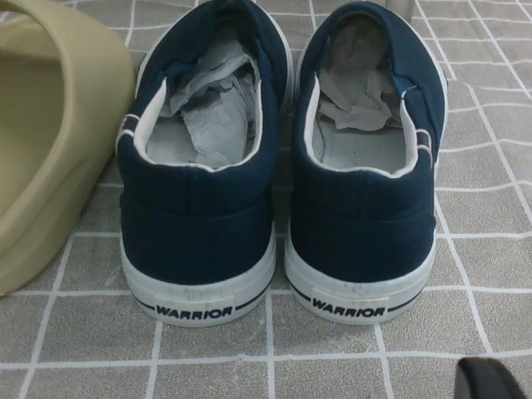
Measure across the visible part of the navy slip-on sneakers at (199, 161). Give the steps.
True size: about 6.2 cm
Edges: (117, 154), (273, 168)
Size in pixels = sqrt((273 - 117)^2 + (168 - 154)^2) = 157 px
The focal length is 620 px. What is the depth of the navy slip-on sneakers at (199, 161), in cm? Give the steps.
Depth = focal length * true size / size in pixels = 620 * 6.2 / 157 = 24.5 cm
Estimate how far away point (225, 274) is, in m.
0.257
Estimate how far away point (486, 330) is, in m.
0.285
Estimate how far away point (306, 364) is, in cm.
26.5
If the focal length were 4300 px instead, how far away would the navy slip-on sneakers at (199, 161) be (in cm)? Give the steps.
Depth = focal length * true size / size in pixels = 4300 * 6.2 / 157 = 169.8 cm
